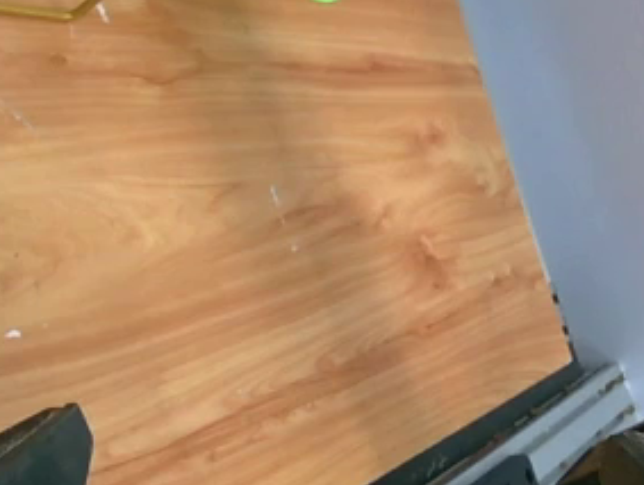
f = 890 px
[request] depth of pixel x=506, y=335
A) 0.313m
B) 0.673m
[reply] B)
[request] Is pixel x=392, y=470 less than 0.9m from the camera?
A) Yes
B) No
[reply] A)
